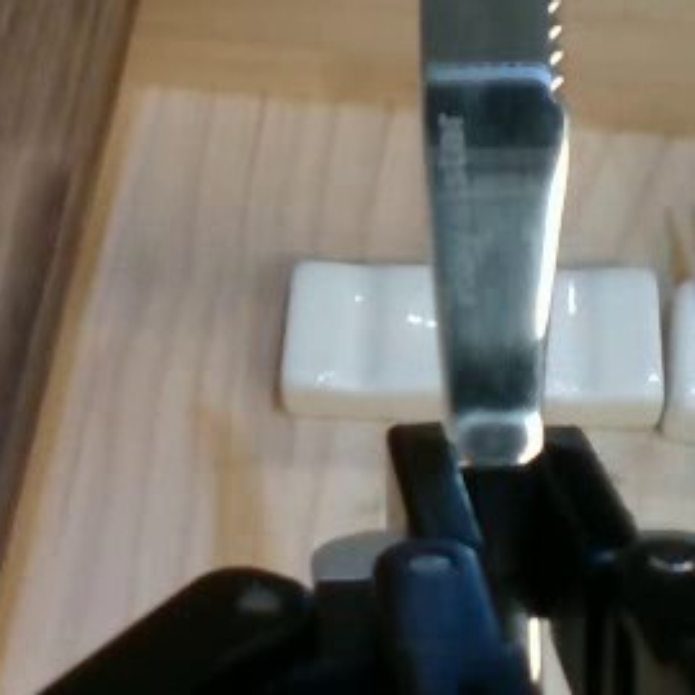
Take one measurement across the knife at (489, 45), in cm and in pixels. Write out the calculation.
True span ≈ 1.3 cm
Edge pixels: (422, 50), (556, 42)
Span in the image = √((556 - 422)² + (50 - 42)²) = 134 px
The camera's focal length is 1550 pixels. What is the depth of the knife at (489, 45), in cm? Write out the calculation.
Distance from the camera = focal length · true span / span in the image = 1550 · 1.3 / 134 = 15.0 cm
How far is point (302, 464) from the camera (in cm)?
44.8
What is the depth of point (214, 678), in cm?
12.3
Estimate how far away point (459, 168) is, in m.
0.16
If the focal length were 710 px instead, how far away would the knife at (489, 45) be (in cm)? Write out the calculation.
Distance from the camera = focal length · true span / span in the image = 710 · 1.3 / 134 = 6.9 cm
